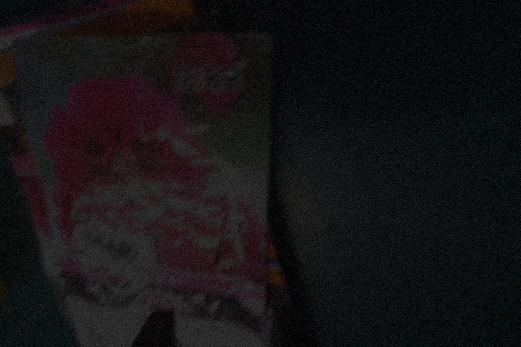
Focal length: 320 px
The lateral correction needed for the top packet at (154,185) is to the left.
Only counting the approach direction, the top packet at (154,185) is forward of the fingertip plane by 5.8cm.
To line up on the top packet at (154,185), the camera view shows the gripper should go up.
